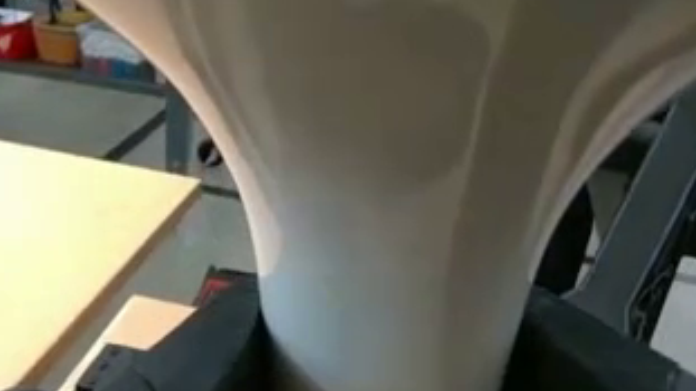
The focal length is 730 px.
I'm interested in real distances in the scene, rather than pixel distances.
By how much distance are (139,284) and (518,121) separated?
0.721 metres

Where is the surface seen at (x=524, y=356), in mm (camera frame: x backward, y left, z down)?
(-88, -21, 19)

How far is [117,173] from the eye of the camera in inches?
35.30

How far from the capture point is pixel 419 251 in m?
0.074

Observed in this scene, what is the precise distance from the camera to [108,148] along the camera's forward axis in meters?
2.489

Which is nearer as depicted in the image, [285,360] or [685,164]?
[285,360]

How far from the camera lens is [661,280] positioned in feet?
1.670

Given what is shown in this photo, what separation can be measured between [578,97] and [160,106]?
2961 millimetres

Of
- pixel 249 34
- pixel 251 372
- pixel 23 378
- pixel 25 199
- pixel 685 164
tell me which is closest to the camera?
pixel 249 34

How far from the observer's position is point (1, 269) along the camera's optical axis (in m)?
0.673

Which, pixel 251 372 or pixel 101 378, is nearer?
pixel 251 372

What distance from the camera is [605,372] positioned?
7.4cm

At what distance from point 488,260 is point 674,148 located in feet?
1.527

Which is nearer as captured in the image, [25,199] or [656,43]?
[656,43]

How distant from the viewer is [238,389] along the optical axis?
75 millimetres

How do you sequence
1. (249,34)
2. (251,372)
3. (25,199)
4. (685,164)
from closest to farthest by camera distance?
(249,34) → (251,372) → (685,164) → (25,199)

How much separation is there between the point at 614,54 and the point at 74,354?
631 millimetres

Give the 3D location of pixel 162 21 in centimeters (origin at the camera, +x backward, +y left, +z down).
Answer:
(-6.4, 1.7, -1.6)

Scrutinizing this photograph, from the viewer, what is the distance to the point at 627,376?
2.89 inches

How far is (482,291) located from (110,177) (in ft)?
2.823

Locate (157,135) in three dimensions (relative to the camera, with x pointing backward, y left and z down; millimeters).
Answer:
(-2659, 709, -224)

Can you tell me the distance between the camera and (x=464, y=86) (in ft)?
0.201

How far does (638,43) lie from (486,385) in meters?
0.045
